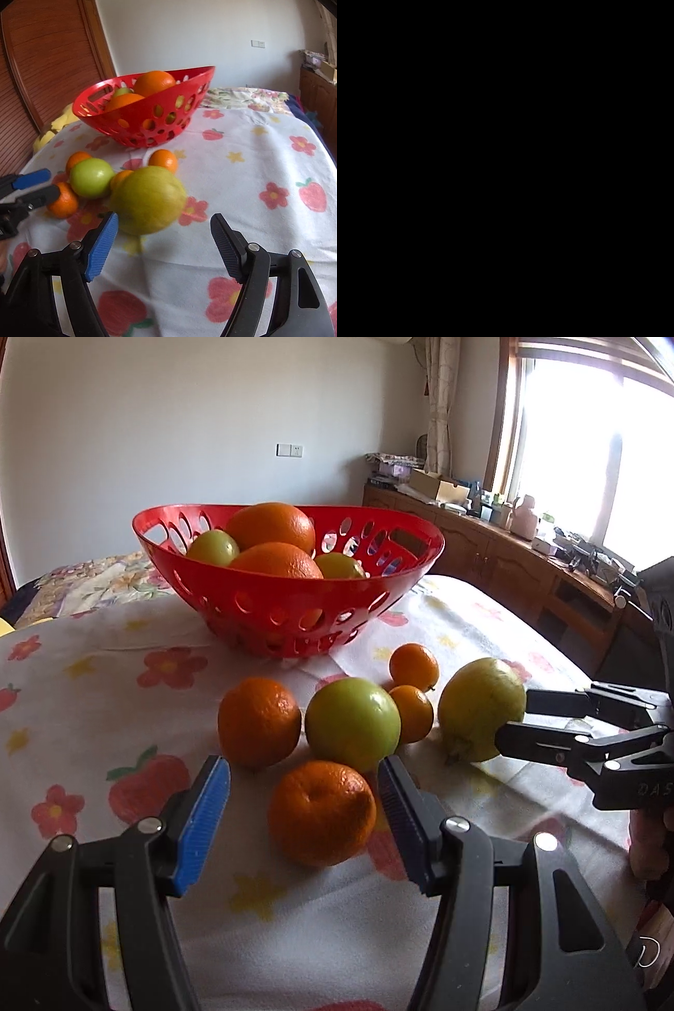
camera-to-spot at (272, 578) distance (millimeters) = 144
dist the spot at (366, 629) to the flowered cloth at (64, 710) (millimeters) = 261
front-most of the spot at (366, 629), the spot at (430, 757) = spot at (430, 757)
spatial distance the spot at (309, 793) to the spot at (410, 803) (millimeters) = 43
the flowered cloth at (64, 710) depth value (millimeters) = 159
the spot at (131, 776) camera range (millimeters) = 139
